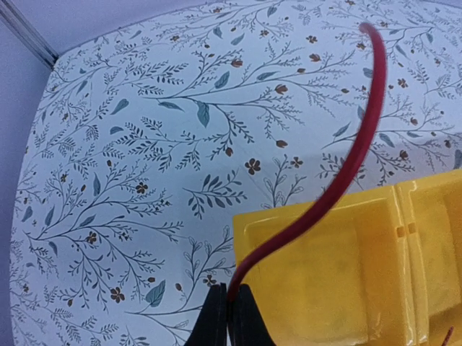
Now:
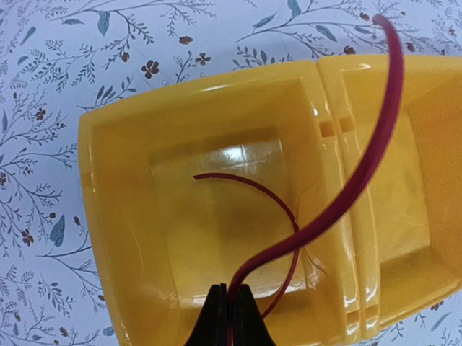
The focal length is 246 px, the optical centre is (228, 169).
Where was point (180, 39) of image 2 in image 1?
[277, 142]
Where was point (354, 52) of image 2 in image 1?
[407, 155]
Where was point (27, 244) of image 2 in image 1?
[116, 301]
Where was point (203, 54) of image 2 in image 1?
[296, 158]
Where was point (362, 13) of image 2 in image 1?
[411, 118]
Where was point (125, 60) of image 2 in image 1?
[229, 155]
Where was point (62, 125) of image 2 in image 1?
[167, 203]
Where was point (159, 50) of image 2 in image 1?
[259, 150]
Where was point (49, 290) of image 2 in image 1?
[134, 342]
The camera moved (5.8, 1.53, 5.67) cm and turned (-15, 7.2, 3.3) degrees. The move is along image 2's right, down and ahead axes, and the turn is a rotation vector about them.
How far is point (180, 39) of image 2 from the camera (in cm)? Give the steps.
In image 1: (277, 142)
Lens distortion: too large to triangulate
Depth by eye: about 19.2 cm
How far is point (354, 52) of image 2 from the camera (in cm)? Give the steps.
In image 1: (407, 155)
Lens distortion: too large to triangulate
Depth by eye: about 18.1 cm
